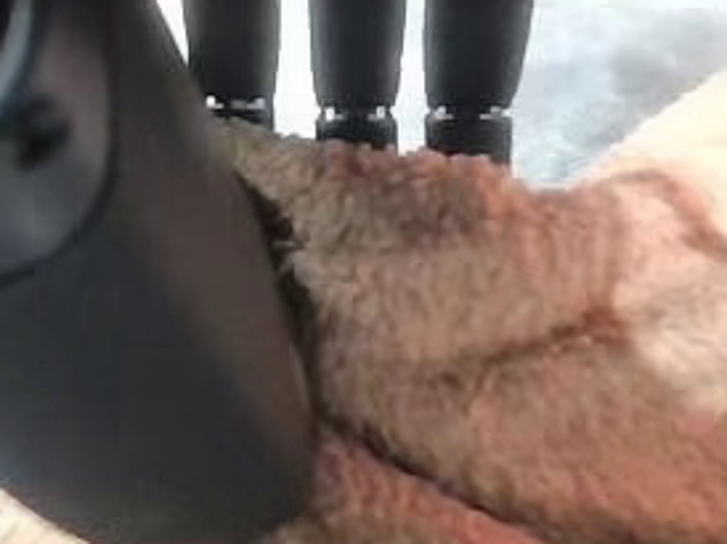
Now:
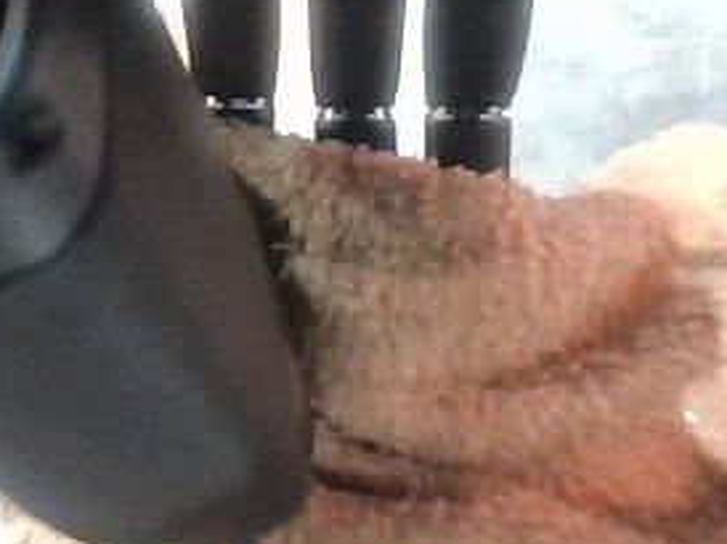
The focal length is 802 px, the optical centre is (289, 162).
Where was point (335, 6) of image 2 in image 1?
on the gripper
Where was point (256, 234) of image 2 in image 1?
on the gripper
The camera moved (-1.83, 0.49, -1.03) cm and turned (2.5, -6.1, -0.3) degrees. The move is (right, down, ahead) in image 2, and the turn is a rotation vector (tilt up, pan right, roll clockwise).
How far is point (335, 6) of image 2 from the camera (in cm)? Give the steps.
Same point in image 1: it moves with the camera, so can't triangulate
Depth by eye: about 10.5 cm
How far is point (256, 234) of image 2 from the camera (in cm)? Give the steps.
Same point in image 1: it moves with the camera, so can't triangulate
Depth by eye: about 9.0 cm
